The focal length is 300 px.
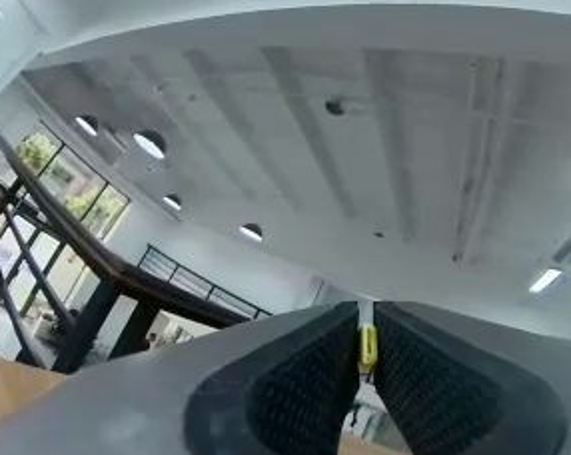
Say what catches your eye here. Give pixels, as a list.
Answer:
- knife (362, 340)

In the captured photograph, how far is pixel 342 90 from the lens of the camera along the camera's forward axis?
334.7 cm

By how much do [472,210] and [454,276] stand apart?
231.1cm

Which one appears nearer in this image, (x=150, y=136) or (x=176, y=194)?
(x=150, y=136)

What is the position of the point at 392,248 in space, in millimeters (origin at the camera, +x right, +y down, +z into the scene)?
(2286, 514, 6386)

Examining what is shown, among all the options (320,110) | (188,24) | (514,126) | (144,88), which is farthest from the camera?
(144,88)

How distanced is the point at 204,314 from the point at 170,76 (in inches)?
187.18

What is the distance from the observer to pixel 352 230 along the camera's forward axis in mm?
6822

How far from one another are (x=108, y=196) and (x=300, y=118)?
20.923ft

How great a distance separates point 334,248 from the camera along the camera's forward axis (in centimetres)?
686.5

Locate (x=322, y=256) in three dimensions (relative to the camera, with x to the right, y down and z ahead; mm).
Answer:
(814, 664, 6908)

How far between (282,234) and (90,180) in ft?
16.962

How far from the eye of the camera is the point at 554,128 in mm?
2072

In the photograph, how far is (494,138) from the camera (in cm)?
254.6

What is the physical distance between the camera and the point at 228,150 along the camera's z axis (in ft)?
20.009

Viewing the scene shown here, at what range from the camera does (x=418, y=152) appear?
3568 mm

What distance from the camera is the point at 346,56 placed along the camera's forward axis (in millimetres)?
2862

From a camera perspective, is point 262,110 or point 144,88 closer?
point 262,110
